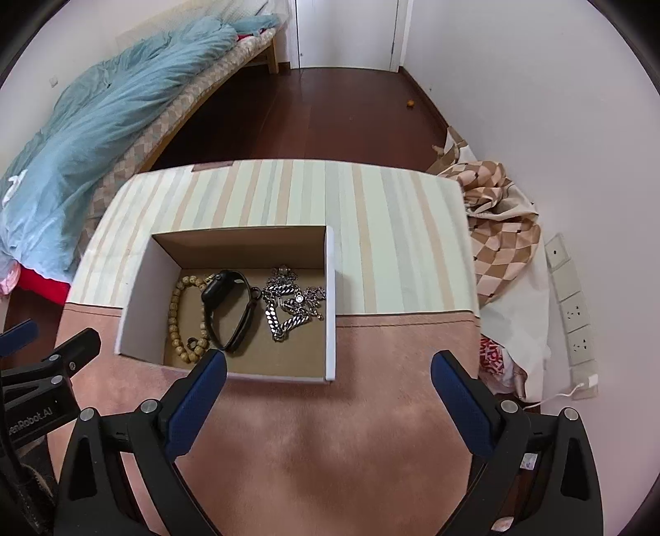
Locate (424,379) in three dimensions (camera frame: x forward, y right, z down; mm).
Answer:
(212, 90, 92)

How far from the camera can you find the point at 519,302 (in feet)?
1.72

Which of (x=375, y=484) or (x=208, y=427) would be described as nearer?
(x=375, y=484)

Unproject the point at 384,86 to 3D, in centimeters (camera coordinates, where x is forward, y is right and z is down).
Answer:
(142.1, 41.0, -141.1)

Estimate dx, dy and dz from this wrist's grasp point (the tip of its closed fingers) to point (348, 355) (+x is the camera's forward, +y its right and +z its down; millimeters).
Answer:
(94, 18, 32)

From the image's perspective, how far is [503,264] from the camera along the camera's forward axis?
0.52 meters

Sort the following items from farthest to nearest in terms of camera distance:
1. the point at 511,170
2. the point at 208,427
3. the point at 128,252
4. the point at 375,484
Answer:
the point at 511,170, the point at 128,252, the point at 208,427, the point at 375,484

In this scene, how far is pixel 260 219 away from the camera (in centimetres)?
29.0

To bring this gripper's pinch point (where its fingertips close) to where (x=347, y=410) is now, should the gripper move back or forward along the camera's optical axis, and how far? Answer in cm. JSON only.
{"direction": "forward", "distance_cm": 7.2}

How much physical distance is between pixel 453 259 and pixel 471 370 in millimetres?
128

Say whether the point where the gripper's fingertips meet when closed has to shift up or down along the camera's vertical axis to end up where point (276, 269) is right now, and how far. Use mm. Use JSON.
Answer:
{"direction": "up", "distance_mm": 47}

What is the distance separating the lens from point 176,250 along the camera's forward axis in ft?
0.73

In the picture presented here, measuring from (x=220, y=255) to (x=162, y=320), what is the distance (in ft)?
0.30

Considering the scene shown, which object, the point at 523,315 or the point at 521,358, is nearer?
the point at 521,358

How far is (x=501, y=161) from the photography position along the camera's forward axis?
68.6 centimetres

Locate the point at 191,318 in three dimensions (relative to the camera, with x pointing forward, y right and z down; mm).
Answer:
(233, -141, 40)

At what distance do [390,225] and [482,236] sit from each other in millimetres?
444

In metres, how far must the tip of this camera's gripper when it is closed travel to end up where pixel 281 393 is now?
0.11

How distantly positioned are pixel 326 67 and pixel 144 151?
196.4 cm

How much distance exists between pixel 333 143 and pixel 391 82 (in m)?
1.09

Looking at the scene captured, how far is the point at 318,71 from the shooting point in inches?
61.68

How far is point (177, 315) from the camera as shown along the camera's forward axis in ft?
0.77

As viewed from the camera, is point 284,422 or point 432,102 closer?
point 284,422

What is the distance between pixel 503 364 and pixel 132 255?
2.375 feet

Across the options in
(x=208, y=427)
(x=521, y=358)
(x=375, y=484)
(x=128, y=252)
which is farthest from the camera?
(x=521, y=358)

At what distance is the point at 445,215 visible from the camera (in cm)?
29.7

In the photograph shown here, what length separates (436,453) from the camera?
0.18 metres
